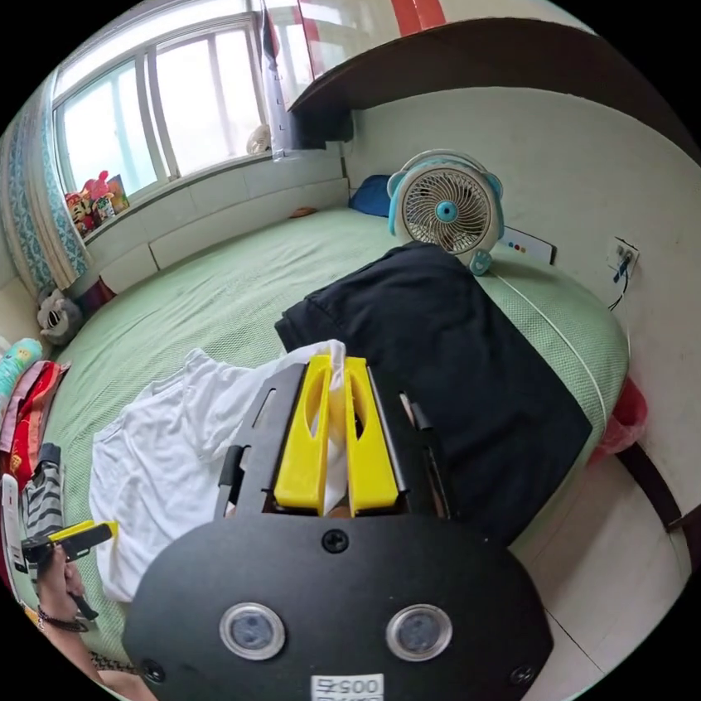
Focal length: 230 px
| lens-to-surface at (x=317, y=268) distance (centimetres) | 69.7 |
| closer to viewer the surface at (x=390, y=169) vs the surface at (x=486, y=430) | surface at (x=486, y=430) |
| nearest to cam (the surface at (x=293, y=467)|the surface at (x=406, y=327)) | surface at (x=293, y=467) |
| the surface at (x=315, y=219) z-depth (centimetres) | 123.3 |
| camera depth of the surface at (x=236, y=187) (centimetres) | 117.3 |
